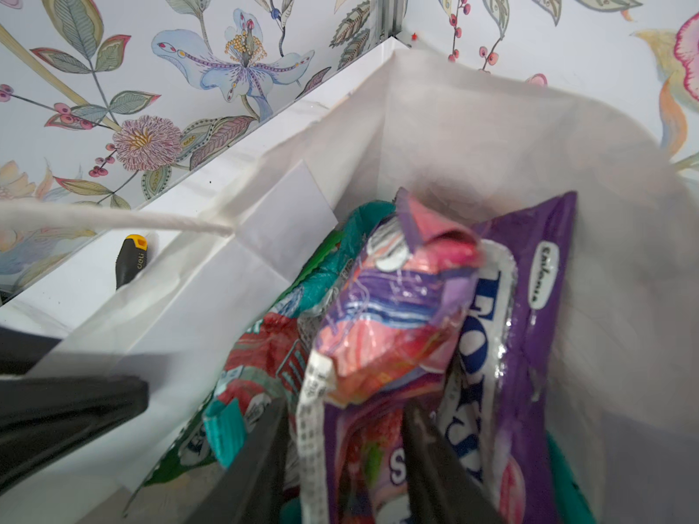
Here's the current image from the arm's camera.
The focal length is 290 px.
Q: Which one is closer up, the point at (x=250, y=130) or the point at (x=645, y=31)?
A: The point at (x=645, y=31) is closer to the camera.
Q: How far is the point at (x=66, y=250) from where the picture was taken? In centimetres, please.
A: Looks like 43.3 centimeters.
Q: Can you tell if the point at (x=200, y=444) is more than 23 centimeters away from the camera? Yes or no?
A: No.
Q: Checking: how far is the point at (x=115, y=25) from my camera right now? In centimetres, please.
A: Roughly 30.2 centimeters.
Q: From this vantage point, how far off is the point at (x=572, y=56)? In centimetres, please.
A: I'd say 35.5 centimeters.
Q: Camera-to-point at (x=380, y=51) range? In centimetres, please.
A: It's roughly 47.9 centimeters from the lens.
Q: How distant is the point at (x=380, y=51) from the point at (x=250, y=130)? In centimetres, please.
A: Approximately 25.5 centimeters.
